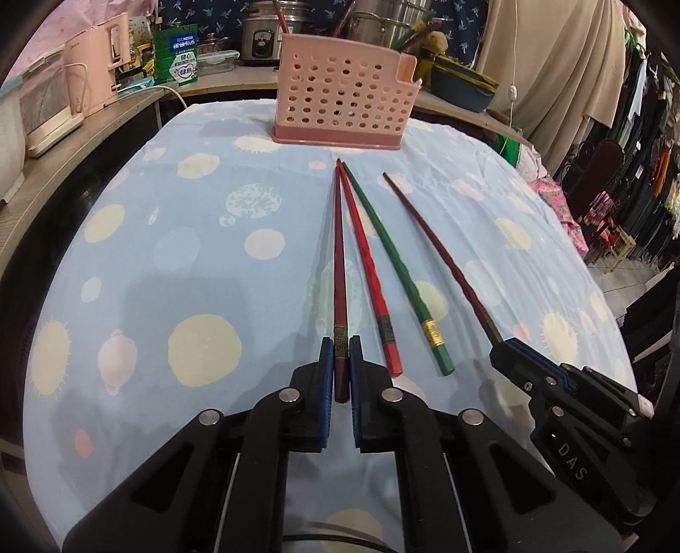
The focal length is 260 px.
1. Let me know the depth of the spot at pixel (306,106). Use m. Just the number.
0.270
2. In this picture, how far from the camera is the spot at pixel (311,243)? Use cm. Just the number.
20.0
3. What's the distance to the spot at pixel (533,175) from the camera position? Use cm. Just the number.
75.8
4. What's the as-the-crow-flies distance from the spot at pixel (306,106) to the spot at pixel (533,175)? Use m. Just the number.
0.947
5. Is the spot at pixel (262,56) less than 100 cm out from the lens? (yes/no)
Yes.
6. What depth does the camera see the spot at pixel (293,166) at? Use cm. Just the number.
26.2
